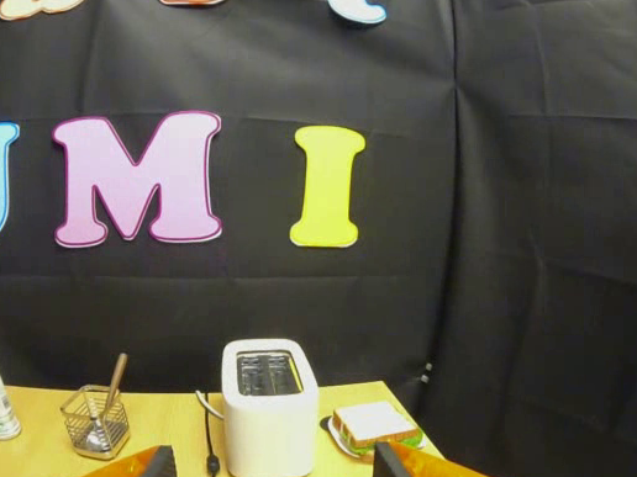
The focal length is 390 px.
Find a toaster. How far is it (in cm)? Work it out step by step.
Location: (268, 408)
Endpoints: (225, 410), (319, 410)
Size in pixels = 319 - 225 = 94 px
Real size: about 11.9 cm
Depth = focal length * real size / size in pixels = 390 * 11.9 / 94 = 49.4 cm
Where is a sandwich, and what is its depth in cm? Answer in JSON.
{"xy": [373, 427], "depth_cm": 55.6}
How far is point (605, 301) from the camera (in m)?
0.610
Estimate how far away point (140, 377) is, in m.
0.901
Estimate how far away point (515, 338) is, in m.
0.816
